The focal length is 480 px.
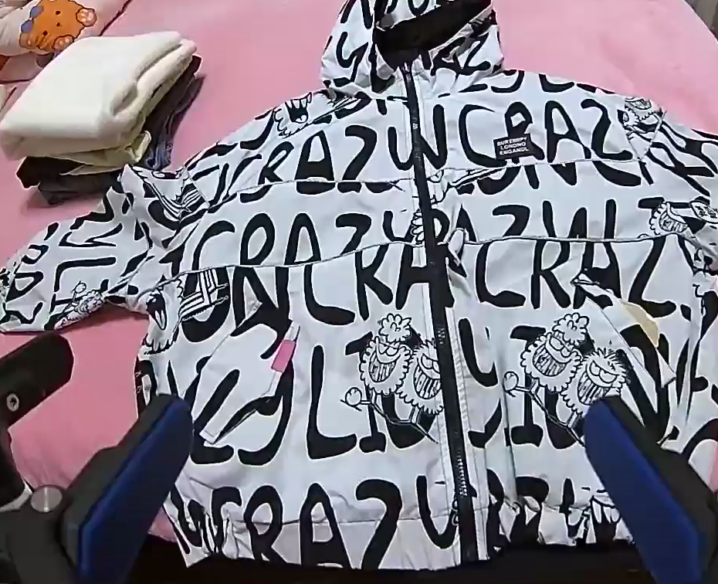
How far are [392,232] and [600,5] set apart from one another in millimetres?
627

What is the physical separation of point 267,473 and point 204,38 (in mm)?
922

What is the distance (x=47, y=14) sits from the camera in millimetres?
985

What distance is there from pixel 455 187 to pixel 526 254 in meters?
0.122

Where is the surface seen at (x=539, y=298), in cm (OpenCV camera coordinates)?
(16.7, 0.8, 42.1)

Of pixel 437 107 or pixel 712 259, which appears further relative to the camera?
pixel 437 107

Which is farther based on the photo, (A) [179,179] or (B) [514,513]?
(A) [179,179]

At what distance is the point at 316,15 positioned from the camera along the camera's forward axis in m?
0.846

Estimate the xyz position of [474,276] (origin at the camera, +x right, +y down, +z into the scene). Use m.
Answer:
(0.110, -0.014, 0.447)

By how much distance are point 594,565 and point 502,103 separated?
0.533 m

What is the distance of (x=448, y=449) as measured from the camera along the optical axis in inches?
14.83

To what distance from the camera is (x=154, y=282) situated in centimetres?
52.0

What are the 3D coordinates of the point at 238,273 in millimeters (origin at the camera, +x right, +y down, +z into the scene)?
(-131, -19, 504)

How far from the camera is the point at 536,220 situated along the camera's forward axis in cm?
46.4

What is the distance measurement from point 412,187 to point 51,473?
55.5 cm

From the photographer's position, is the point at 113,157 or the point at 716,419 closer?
the point at 716,419

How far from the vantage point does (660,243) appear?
1.337 feet

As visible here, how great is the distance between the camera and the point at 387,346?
1.411 feet

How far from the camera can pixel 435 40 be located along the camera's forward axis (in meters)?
0.617

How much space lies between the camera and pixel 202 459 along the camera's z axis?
0.413 m

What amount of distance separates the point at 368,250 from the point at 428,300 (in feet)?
0.287
